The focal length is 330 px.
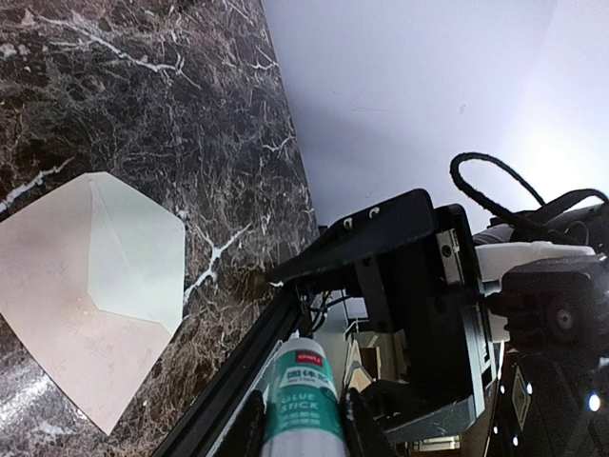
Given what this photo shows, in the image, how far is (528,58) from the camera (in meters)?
0.561

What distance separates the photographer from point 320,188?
2.647ft

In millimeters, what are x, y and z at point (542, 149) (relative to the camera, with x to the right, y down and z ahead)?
(589, -191, 611)

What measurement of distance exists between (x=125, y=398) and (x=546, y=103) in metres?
0.921

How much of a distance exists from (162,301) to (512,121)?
78.2 cm

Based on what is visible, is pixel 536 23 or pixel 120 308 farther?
pixel 536 23

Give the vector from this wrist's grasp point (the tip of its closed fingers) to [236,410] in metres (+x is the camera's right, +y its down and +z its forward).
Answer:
(-0.072, 0.157, 0.245)

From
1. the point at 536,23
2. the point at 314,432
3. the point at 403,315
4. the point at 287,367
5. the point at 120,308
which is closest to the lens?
the point at 314,432

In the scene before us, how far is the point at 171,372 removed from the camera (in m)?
0.260

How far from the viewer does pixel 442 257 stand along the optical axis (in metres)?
0.150

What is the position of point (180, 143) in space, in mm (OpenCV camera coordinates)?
(-124, -92, 326)

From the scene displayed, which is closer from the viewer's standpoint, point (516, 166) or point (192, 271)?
point (192, 271)

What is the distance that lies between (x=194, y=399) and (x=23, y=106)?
0.956 feet

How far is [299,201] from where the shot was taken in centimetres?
66.6

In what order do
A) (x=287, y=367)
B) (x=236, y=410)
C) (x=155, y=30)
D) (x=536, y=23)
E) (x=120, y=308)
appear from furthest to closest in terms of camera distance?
(x=536, y=23) > (x=236, y=410) > (x=155, y=30) > (x=120, y=308) > (x=287, y=367)

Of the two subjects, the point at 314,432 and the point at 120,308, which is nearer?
the point at 314,432

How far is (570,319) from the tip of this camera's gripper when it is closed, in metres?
0.093

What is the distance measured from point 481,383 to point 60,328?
0.818 feet

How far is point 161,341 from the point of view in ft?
0.842

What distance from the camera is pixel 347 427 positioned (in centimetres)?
7.2

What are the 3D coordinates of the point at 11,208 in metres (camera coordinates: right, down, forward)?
(-0.177, -0.014, 0.150)

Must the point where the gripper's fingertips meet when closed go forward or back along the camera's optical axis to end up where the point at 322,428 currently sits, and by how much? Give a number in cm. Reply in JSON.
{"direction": "back", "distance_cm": 2.4}

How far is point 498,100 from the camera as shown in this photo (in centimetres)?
61.8

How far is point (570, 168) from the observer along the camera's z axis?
59.6cm

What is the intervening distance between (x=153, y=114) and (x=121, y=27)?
99 millimetres

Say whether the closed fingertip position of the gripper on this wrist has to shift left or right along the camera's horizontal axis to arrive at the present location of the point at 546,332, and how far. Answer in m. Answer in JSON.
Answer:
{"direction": "right", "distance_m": 0.088}

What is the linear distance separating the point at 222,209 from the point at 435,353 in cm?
30.3
